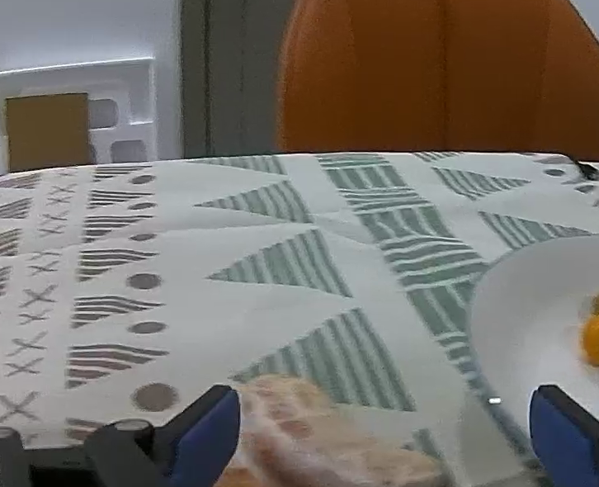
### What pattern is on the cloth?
It has striped triangles, dots, crosses and banded strips in green and brownish tones on white.

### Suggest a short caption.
A robot gripper reaches over a patterned tablecloth.

### Roughly how much farther back than the surface at [424, 349] is the surface at [450, 66], in m?
Relative to the surface at [424, 349], the surface at [450, 66] is further back by 0.473m.

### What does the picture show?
A gripper with blue-padded fingers is above a patterned tablecloth, with a lumpy pinkish-tan item between the fingers, a pale round dish at the right and an orange-brown chair behind.

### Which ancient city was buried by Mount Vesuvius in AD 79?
Pompeii was buried by the eruption of Mount Vesuvius in AD 79.

